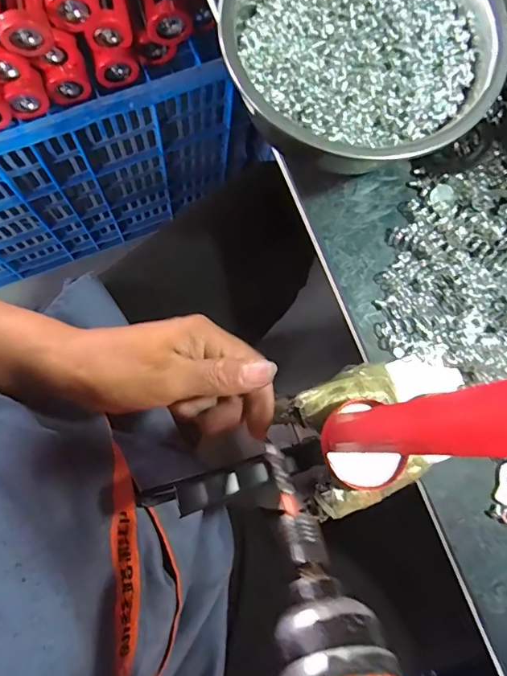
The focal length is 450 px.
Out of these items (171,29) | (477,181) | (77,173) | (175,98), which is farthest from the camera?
(77,173)

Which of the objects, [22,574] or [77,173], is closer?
[22,574]

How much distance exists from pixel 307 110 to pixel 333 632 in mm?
303

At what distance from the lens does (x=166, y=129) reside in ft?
2.156

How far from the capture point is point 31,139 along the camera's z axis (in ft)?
1.769

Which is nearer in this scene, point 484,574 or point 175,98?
point 484,574

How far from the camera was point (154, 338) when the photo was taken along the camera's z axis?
0.802ft

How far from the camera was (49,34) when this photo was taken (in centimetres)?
45.0

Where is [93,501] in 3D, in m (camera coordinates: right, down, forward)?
(-0.099, 0.100, 0.273)

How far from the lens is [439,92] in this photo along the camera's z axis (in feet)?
1.060

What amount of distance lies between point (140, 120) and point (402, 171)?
398mm

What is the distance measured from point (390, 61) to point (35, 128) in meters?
0.428

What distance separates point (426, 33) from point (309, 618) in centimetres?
37.5

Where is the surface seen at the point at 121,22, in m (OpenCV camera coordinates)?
(-0.149, -0.354, 0.483)

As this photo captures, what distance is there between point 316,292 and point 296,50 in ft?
2.161

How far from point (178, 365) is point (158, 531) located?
0.172m

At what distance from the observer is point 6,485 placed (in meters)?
0.217

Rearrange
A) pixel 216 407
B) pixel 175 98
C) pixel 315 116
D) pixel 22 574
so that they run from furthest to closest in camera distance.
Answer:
pixel 175 98 > pixel 315 116 > pixel 216 407 > pixel 22 574

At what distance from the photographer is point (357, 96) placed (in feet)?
1.071

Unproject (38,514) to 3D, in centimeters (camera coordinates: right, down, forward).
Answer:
(-11.1, 9.0, 22.5)

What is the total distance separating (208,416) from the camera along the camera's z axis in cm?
27.3

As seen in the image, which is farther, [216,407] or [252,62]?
[252,62]

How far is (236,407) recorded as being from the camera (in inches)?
10.79
